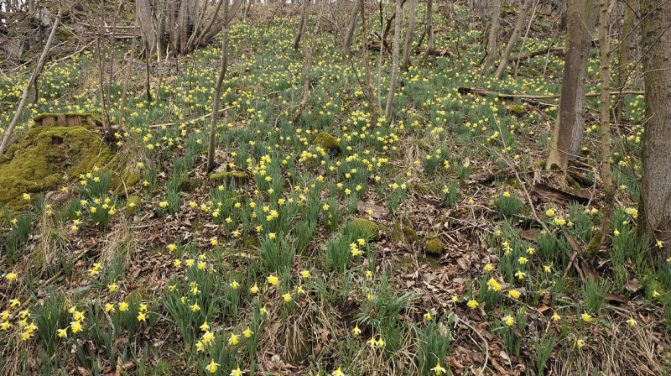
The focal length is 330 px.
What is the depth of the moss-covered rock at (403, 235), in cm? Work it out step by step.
Opposite edges: (390, 234), (416, 234)
Physical span: about 25.9 cm
Span in the image = 416 - 390 = 26 px
Distance = focal length * physical span / span in the image = 330 * 25.9 / 26 = 328.7 cm
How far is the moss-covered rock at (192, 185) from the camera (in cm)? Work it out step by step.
Opposite edges: (179, 185), (201, 185)
Physical span: about 25.9 cm
Span in the image = 201 - 179 = 22 px
Distance = focal length * physical span / span in the image = 330 * 25.9 / 22 = 388.5 cm
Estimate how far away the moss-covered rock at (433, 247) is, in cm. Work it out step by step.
Opposite edges: (424, 246), (443, 246)
Physical span: about 18.6 cm
Span in the image = 443 - 424 = 19 px
Distance = focal length * physical span / span in the image = 330 * 18.6 / 19 = 323.1 cm
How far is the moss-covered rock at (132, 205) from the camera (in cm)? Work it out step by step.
Opposite edges: (132, 195), (132, 215)
Physical span: about 21.1 cm
Span in the image = 215 - 195 = 20 px
Distance = focal length * physical span / span in the image = 330 * 21.1 / 20 = 348.2 cm
